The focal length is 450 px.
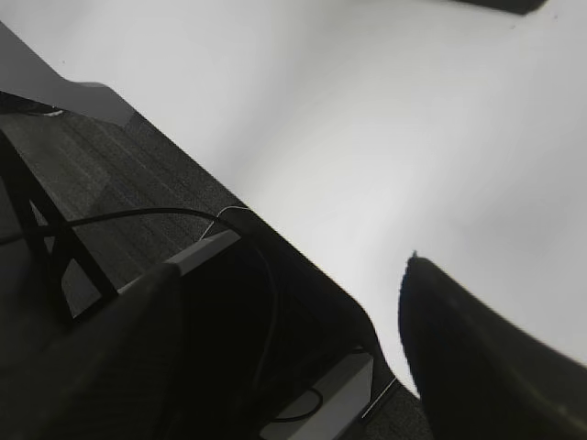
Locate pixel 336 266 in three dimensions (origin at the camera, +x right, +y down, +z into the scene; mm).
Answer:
(32, 49, 349)

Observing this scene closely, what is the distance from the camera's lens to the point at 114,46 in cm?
43.8

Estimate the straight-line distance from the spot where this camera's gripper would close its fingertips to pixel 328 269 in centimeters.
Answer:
23.3

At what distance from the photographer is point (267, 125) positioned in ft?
1.232

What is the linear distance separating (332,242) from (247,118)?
0.422ft

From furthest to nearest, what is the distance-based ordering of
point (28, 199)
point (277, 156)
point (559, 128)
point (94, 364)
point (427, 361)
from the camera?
point (28, 199)
point (277, 156)
point (559, 128)
point (427, 361)
point (94, 364)

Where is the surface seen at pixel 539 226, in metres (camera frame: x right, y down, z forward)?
(0.157, 0.015, 0.292)

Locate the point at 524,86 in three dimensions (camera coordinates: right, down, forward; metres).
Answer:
(0.151, -0.077, 0.299)

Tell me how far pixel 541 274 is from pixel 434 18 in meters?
0.190

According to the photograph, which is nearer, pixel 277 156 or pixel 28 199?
pixel 277 156

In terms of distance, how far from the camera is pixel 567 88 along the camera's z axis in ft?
0.947

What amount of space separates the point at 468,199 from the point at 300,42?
18.0 cm

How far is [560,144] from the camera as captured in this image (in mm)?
289

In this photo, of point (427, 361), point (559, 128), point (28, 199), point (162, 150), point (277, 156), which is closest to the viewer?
point (427, 361)

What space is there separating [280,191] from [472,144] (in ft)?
0.492

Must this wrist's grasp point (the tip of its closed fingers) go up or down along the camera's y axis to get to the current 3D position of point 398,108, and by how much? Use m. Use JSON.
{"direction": "up", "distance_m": 0.095}

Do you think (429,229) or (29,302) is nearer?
(429,229)

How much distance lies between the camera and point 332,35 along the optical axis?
35.4cm

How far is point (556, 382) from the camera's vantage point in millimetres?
67

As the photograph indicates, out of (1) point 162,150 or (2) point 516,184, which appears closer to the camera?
(2) point 516,184

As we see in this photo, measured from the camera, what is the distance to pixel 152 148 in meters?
1.352

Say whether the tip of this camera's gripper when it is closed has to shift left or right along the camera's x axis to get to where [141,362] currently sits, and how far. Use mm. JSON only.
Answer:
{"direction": "left", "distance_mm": 30}

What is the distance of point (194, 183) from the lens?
1290 millimetres

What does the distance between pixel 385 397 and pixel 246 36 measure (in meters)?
0.919

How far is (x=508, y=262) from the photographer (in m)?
0.299

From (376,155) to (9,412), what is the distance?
30.3 centimetres

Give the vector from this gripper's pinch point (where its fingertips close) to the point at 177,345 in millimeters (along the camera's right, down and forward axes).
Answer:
(-29, 11, -4)
